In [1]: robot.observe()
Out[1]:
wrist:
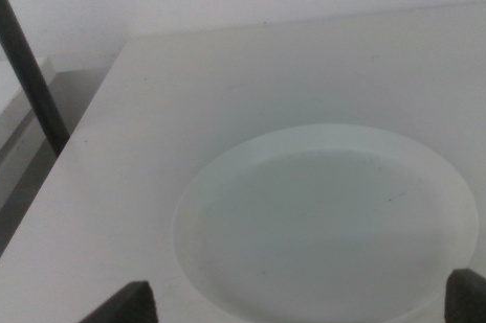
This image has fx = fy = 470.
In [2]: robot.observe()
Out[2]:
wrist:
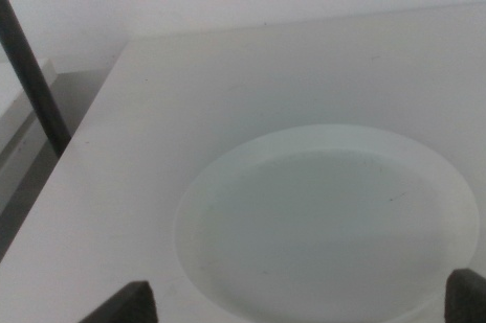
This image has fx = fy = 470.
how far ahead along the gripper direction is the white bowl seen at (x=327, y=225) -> 179 mm.
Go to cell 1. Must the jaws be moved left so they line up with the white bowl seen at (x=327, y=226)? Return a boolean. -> False
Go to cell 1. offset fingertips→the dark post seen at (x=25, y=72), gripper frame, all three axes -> Left by 218 mm; up by 22 mm; forward by 295 mm.
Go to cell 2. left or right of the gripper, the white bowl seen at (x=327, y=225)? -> Right.
